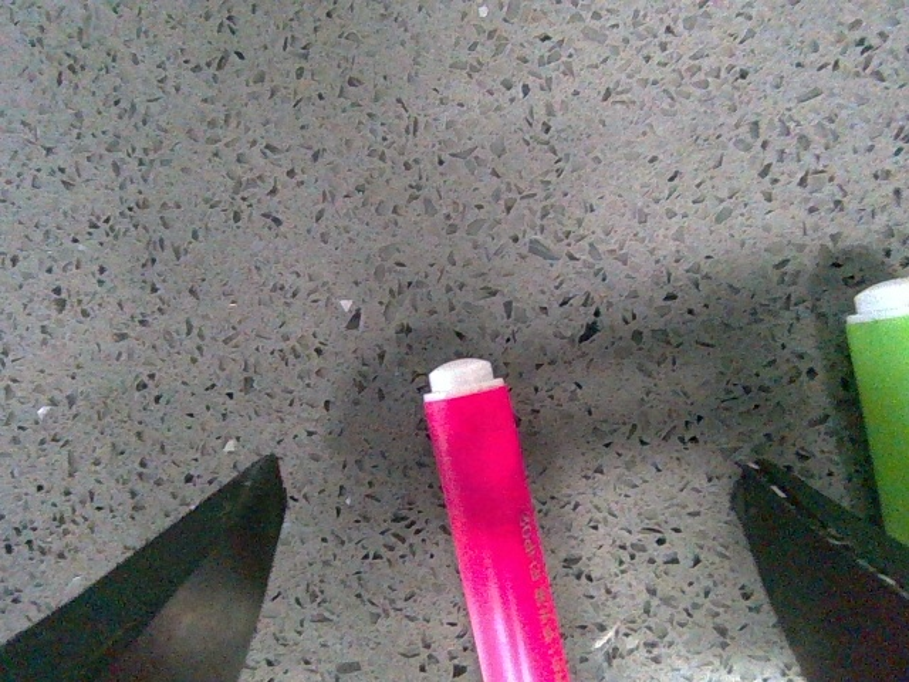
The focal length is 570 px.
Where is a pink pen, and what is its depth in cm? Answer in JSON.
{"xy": [493, 526], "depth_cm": 10.3}
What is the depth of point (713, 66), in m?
0.112
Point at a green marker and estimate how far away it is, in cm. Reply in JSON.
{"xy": [888, 412], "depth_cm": 9.3}
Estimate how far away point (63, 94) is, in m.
0.133
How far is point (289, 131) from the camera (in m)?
0.124
